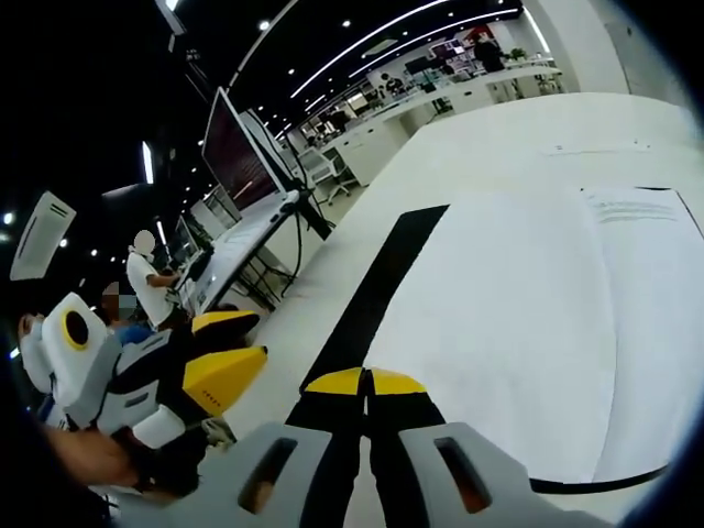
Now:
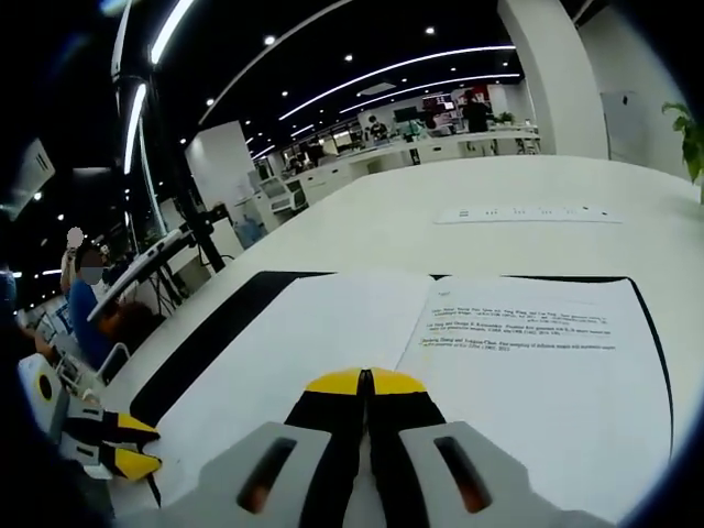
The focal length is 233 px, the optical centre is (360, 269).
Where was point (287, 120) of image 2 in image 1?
[299, 96]
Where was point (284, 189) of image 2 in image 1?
[321, 159]
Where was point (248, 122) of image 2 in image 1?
[260, 108]
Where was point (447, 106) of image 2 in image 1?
[457, 50]
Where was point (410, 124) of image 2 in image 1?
[425, 74]
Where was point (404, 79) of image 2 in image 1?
[405, 32]
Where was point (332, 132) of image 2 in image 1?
[345, 97]
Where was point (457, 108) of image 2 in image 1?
[465, 51]
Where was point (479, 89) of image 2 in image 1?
[480, 29]
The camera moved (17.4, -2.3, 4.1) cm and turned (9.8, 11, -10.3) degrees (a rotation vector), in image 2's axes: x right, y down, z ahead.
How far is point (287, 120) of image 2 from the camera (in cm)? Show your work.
Match in image 1: (299, 96)
Lens distortion: too large to triangulate
Depth: about 482.1 cm
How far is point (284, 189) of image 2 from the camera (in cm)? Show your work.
Match in image 1: (321, 159)
Lens distortion: too large to triangulate
Depth: about 290.7 cm
